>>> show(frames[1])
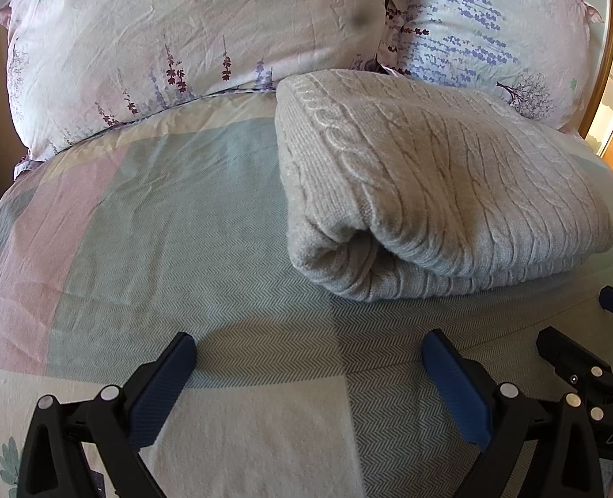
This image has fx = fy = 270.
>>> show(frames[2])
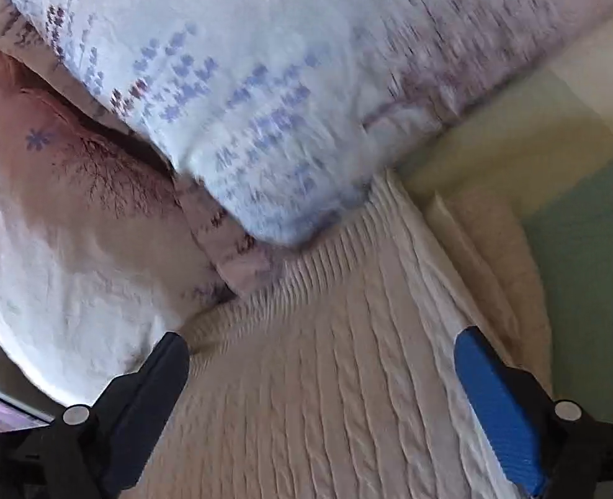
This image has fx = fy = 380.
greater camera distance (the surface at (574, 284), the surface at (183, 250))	The surface at (183, 250).
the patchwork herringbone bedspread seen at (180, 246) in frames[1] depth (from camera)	5.8 inches.
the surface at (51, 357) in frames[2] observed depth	15.8 inches.
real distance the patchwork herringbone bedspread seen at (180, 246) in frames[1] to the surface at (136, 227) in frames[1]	1.7 inches.
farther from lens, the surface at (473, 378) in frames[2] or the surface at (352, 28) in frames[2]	The surface at (352, 28) in frames[2].
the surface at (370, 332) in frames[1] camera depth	4.7 inches.
